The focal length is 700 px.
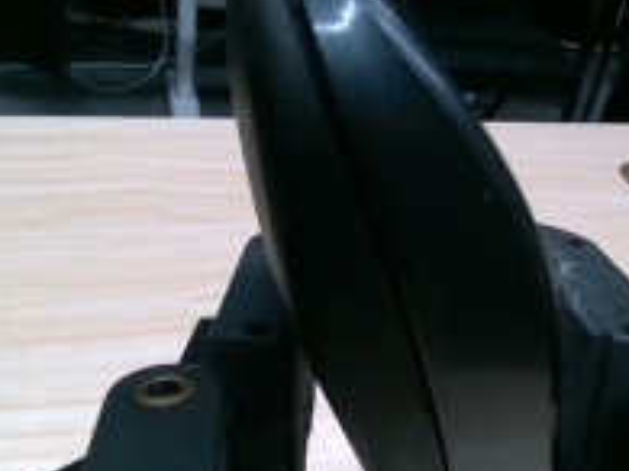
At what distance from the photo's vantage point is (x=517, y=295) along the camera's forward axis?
0.229ft

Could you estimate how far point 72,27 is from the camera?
1985 millimetres

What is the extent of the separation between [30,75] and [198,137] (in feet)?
5.106

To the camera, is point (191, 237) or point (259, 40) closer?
point (259, 40)

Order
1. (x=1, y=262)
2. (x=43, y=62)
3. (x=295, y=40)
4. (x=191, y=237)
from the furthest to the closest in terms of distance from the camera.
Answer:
(x=43, y=62) > (x=191, y=237) > (x=1, y=262) > (x=295, y=40)

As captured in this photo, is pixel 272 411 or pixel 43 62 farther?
pixel 43 62

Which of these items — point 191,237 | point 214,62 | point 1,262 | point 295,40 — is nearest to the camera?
point 295,40

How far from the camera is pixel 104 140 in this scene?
1.459 ft

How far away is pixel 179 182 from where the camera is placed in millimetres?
420

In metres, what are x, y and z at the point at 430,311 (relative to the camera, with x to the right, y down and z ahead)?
(0.012, 0.008, 0.071)

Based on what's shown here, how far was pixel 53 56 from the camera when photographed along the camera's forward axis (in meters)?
1.529

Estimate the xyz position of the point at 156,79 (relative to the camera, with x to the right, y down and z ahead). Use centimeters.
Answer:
(-40.3, -40.0, 187.6)

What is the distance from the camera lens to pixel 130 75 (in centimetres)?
187.0

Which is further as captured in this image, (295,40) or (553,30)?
(553,30)

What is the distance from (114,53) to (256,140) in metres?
2.011

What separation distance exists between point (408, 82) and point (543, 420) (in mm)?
40

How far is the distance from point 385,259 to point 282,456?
0.030 meters

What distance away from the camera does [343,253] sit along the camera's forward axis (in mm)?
71

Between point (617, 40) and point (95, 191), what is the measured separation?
111.0 cm

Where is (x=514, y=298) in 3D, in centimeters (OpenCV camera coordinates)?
(2.0, 0.6, 7.0)

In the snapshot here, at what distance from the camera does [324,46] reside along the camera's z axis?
0.211 ft

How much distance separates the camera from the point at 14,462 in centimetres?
26.1
